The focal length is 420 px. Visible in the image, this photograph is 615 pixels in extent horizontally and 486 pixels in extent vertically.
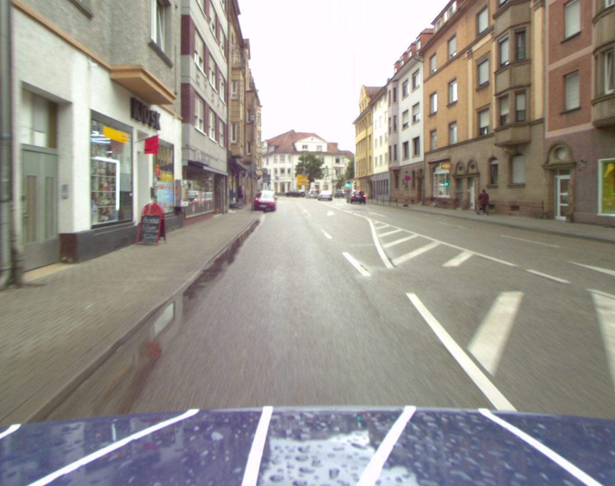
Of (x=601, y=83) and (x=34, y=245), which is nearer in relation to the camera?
(x=34, y=245)

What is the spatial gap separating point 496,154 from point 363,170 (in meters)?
44.8

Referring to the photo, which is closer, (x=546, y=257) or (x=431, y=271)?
(x=431, y=271)

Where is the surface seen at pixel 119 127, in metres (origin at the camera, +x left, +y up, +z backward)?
(4.62, 2.80, -9.66)

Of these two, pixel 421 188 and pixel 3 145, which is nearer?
pixel 3 145

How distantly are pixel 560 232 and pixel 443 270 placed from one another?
11652 mm

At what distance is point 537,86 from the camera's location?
21.8 m

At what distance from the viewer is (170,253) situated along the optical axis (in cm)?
1046

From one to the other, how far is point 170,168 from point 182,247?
4737 millimetres

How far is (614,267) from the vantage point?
396 inches

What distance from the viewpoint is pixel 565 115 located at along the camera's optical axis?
65.0 ft

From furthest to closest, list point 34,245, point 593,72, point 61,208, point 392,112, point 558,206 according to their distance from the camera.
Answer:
1. point 392,112
2. point 558,206
3. point 593,72
4. point 61,208
5. point 34,245

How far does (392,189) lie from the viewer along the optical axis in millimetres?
51947

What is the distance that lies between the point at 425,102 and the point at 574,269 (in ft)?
107

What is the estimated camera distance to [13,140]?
19.4 ft

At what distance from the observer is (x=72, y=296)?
6276 mm

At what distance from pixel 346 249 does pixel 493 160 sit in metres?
18.7

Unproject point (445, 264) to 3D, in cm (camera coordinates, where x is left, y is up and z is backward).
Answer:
(-299, -43, -979)

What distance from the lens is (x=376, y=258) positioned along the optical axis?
10.8 meters

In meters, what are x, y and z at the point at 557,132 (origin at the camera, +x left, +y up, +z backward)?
(-11.63, 5.29, -20.57)

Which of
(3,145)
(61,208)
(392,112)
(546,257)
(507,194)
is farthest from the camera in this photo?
(392,112)

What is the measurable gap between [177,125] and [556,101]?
1756cm

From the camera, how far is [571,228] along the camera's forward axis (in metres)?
19.3
